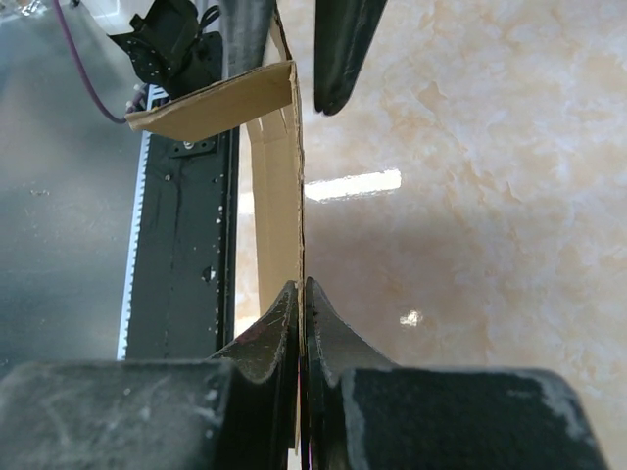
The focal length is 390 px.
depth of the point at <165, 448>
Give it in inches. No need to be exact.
About 1 in.
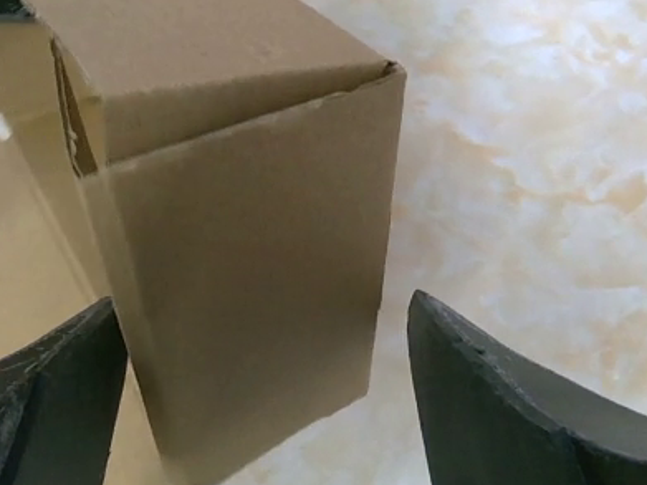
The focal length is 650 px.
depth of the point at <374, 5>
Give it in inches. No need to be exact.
About 13 in.
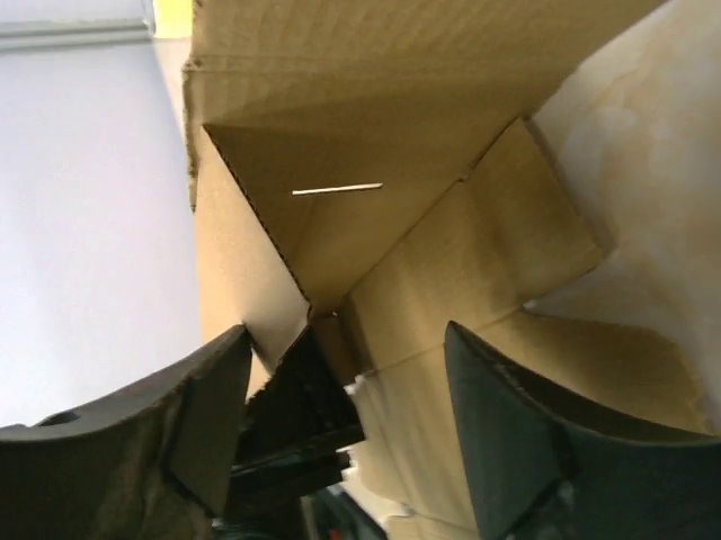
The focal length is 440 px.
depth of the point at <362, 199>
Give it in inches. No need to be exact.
About 6 in.
